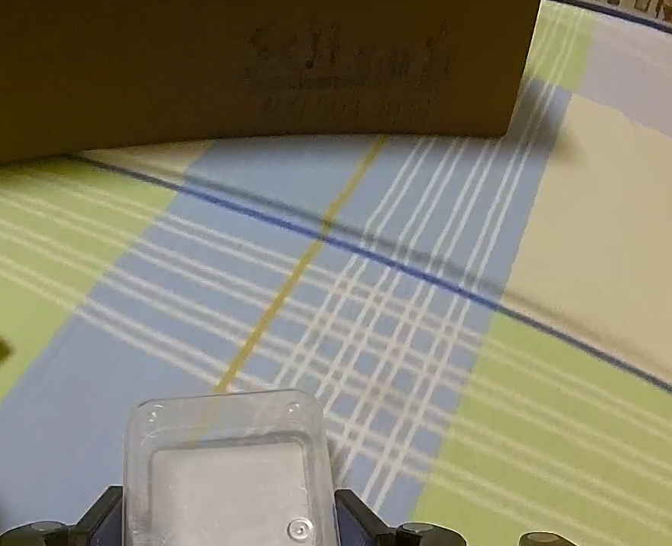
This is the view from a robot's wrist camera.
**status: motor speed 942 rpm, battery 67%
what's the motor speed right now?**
the motor speed is 942 rpm.

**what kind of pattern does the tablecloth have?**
checks with crossing stripes

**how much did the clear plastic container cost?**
can't tell from the photo

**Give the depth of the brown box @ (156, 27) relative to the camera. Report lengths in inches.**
8.3 in.

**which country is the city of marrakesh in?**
marrakesh is in morocco.

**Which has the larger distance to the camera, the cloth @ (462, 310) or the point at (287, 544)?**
The cloth @ (462, 310).

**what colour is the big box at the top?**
the big box is brown.

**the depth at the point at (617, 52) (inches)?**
13.7 in.

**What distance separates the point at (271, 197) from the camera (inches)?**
9.5 in.

